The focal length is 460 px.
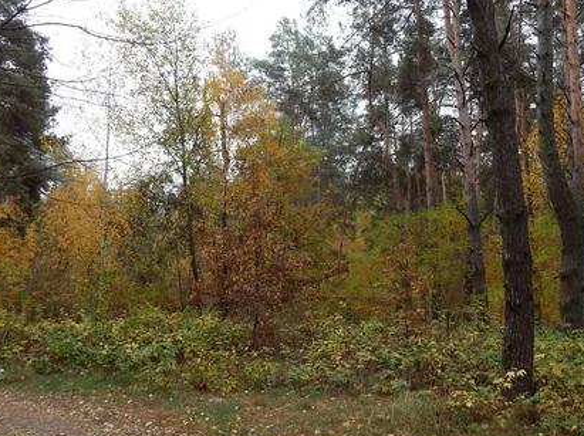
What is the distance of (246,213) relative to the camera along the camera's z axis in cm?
1045

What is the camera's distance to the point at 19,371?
9.48 m

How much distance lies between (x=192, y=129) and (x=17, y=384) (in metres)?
9.73

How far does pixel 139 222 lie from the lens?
1761 cm

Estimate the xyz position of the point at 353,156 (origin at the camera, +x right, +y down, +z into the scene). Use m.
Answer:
(2.90, -2.88, 21.78)

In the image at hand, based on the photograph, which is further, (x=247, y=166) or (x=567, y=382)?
(x=247, y=166)

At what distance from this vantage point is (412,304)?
11751mm

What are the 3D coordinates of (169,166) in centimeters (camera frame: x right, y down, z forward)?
(-423, -178, 1643)

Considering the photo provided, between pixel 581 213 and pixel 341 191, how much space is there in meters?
14.3

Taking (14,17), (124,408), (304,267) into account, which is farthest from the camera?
(304,267)

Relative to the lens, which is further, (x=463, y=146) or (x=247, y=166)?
(x=247, y=166)

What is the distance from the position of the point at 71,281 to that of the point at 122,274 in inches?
64.2

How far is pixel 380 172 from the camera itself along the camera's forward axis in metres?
17.7

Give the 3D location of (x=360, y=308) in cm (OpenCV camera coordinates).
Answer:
(207, 275, 1390)

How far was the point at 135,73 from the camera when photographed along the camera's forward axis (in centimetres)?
1604

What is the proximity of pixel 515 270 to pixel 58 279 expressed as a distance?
15.7m

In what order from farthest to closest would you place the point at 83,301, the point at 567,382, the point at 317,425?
the point at 83,301, the point at 317,425, the point at 567,382

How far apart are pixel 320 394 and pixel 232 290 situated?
355cm

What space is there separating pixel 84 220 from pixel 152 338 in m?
11.7

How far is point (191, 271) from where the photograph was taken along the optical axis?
17.5m

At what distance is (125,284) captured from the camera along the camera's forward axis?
1595cm

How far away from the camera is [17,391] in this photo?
28.5 feet

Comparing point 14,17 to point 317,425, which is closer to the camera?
point 14,17
